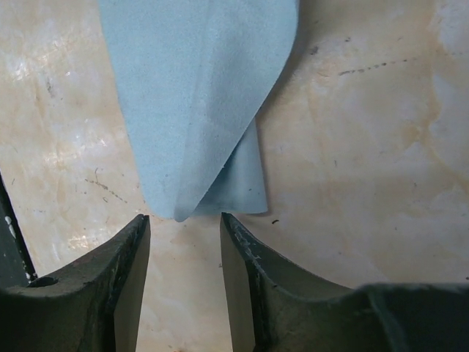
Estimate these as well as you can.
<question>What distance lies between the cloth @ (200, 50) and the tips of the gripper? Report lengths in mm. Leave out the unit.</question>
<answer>76</answer>
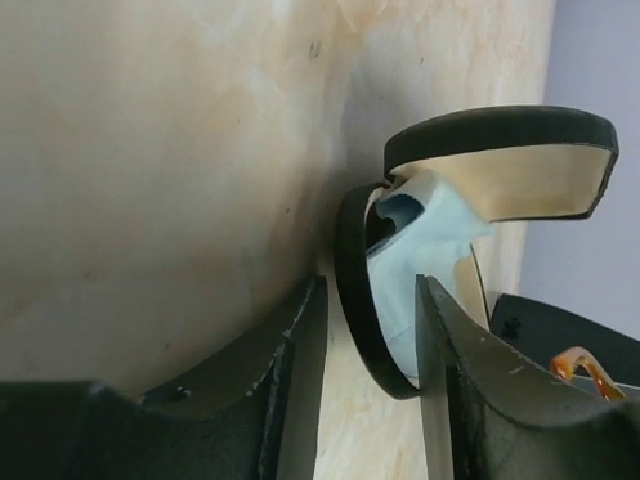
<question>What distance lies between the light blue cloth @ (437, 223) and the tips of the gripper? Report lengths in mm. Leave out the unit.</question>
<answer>27</answer>
